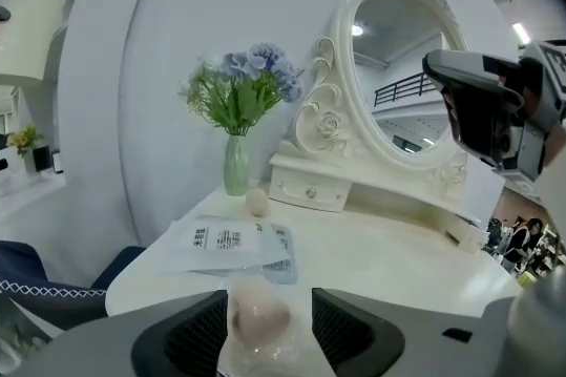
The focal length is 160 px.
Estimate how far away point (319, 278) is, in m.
0.170
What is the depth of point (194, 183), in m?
0.498
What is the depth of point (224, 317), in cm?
8.3
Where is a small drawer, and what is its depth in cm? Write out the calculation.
Position in the image: (293, 186)
Edge pixels: (271, 182), (346, 197)
Size in the image = √((346 − 271)² + (197 − 182)²) = 76 px
Actual size ≈ 16.4 cm
Distance = focal length × actual size / size in the image = 160 × 16.4 / 76 = 34.5 cm
